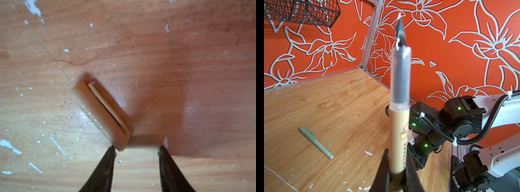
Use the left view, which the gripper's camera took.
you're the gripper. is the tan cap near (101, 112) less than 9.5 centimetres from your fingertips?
Yes
